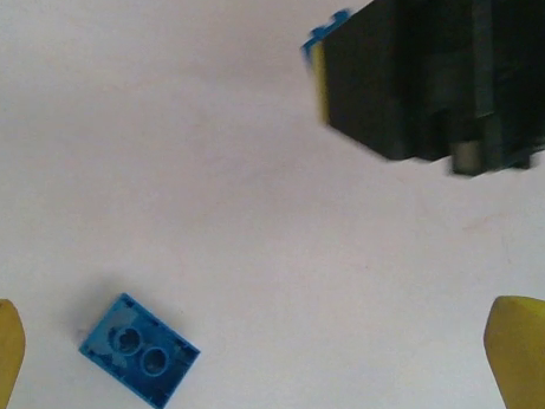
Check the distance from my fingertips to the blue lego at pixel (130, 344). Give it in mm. 147 mm
